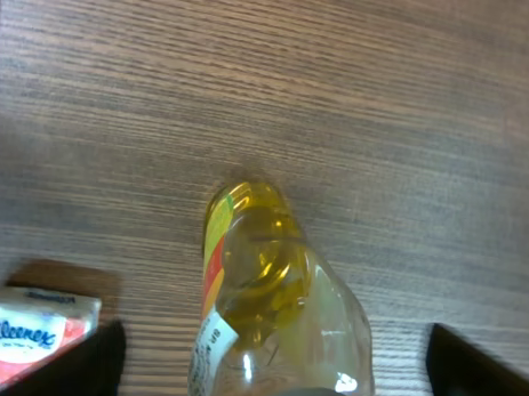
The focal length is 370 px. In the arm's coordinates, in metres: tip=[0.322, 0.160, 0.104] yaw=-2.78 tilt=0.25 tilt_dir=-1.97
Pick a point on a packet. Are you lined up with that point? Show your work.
Packet: pixel (25, 321)
Where the gripper would land: (274, 340)
Error right in the image ≈ -0.104 m
Error up in the image ≈ -0.041 m (as if seen from straight overhead; perspective puts the point's pixel above the landing spot)
Image right, in the arm's axes = (cos(yaw), sin(yaw)) = (cos(-2.78), sin(-2.78)) = (-0.935, -0.354)
Image up, in the arm's axes = (-sin(yaw), cos(yaw)) = (0.354, -0.935)
Move = error right · image right + error up · image up = -0.104 · (-0.935, -0.354) + (-0.041) · (0.354, -0.935) = (0.083, 0.075) m
New position = tip + move = (0.322, 0.160) + (0.083, 0.075) = (0.405, 0.235) m
Length of the move = √(0.083² + 0.075²) = 0.112 m
Lined up (within 0.02 m)? 0.112 ≥ 0.02, so no
